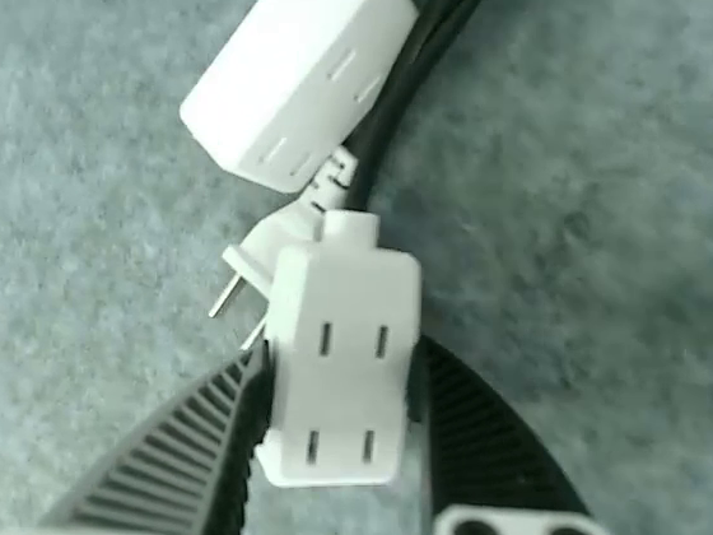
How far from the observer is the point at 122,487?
0.275 feet

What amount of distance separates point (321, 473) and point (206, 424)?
36 mm

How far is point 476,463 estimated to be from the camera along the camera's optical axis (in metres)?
0.09

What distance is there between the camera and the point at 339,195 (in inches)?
5.86

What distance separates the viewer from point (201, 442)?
0.306ft

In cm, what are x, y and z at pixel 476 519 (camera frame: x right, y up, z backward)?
(1.6, -3.3, -7.8)

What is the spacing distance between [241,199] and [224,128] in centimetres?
3.6

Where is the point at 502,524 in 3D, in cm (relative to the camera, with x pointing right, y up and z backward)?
(1.9, -3.3, -7.7)

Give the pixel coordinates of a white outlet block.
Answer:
[343,389]

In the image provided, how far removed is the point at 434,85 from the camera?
5.86 inches

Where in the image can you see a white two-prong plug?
(255, 268)

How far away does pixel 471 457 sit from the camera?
93 millimetres

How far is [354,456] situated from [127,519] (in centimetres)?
5.7

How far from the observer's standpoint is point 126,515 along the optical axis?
0.259 ft

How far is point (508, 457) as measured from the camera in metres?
0.09

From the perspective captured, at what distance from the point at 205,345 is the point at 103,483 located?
90 millimetres
